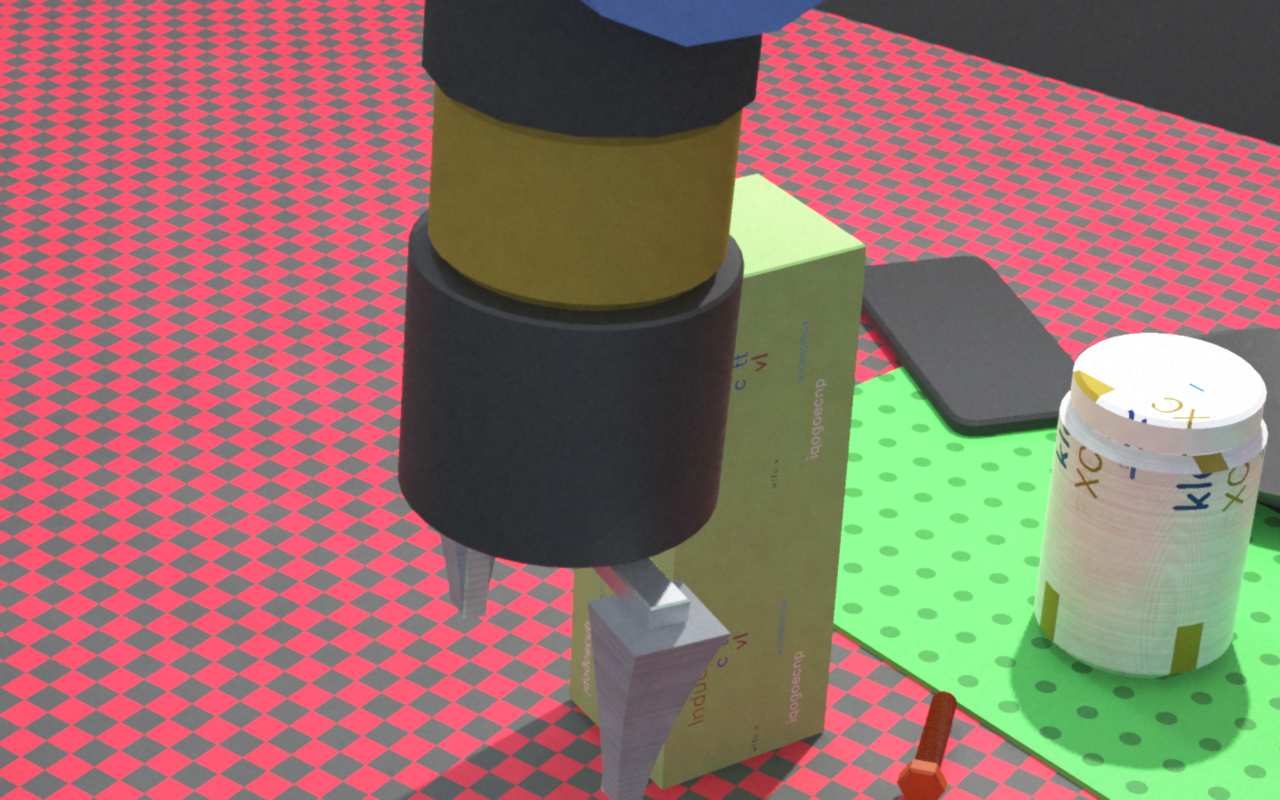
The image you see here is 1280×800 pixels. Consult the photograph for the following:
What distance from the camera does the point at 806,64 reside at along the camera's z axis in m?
1.63

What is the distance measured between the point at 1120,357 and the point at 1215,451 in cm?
5.8

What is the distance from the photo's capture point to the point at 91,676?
3.488 feet

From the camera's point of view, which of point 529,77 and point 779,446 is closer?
point 529,77

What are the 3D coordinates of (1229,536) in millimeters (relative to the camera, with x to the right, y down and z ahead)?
(226, 52, 1055)

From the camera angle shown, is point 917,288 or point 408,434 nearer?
point 408,434

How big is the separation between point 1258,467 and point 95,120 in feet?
2.40

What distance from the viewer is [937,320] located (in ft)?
4.35

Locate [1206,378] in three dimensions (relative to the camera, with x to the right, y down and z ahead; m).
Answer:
(0.217, -0.008, 1.056)

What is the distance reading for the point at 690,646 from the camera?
1.911ft

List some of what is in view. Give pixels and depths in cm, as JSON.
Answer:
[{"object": "jar", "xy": [1151, 505], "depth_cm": 104.0}, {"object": "bolt", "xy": [930, 752], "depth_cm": 102.2}]

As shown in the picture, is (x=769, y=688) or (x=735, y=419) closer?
(x=735, y=419)

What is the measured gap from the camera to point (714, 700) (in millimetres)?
1008

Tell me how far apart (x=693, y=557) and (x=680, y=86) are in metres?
0.44

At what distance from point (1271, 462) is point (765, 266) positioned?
389 millimetres

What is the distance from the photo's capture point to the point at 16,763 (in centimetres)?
101.4

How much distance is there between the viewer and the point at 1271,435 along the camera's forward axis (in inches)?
49.16

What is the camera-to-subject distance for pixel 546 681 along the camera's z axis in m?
1.07
